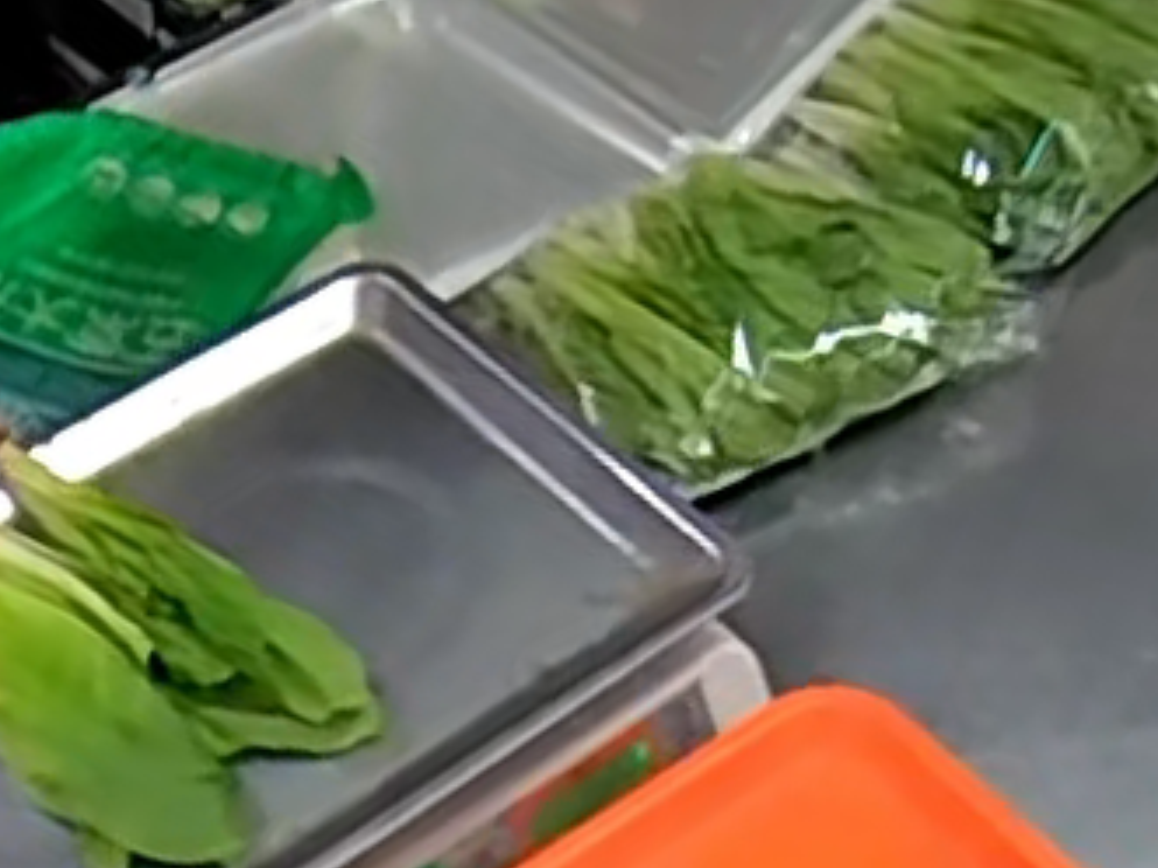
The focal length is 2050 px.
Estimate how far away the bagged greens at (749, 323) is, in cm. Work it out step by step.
Edges: (469, 305), (1029, 338)
Actual span ≈ 25.6 cm
Span in the image = √((1029 − 469)² + (338 − 305)²) = 561 px
Distance from the camera = focal length × actual span / span in the image = 2050 × 25.6 / 561 = 93.5 cm
